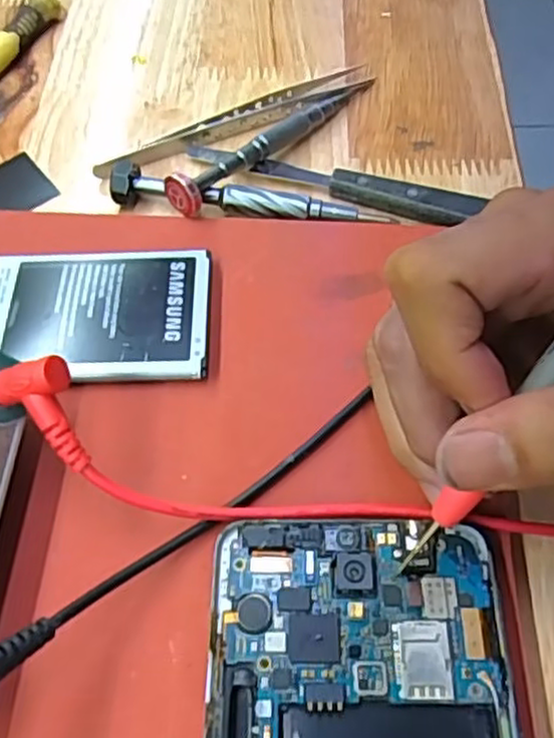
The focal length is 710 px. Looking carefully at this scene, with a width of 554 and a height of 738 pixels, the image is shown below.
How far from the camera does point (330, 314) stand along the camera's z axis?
0.821 ft

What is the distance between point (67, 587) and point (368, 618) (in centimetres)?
8.4

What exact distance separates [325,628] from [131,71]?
0.262m

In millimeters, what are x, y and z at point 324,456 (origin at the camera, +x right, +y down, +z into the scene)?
(15, 26, 223)

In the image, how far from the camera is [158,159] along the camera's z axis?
298 millimetres

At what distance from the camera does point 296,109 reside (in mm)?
309

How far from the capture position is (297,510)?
0.695 ft

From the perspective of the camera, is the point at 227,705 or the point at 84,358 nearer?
the point at 227,705

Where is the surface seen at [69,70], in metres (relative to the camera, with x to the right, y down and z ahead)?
(-0.098, -0.143, 0.331)

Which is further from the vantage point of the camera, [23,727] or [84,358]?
[84,358]

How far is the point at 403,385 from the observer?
185mm

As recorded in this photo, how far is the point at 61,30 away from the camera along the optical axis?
34.4cm

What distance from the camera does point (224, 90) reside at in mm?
320

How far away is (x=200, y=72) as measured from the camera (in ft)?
1.069

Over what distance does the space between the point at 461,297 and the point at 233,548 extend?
97 millimetres

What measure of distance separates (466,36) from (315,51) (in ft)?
0.248

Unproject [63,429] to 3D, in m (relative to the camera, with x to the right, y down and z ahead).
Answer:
(-0.058, 0.015, 0.197)

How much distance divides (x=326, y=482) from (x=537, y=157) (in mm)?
1245

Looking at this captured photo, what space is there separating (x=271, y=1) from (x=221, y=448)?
0.806 ft

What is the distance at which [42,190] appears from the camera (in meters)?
0.291

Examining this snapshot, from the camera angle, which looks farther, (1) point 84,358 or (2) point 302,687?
(1) point 84,358
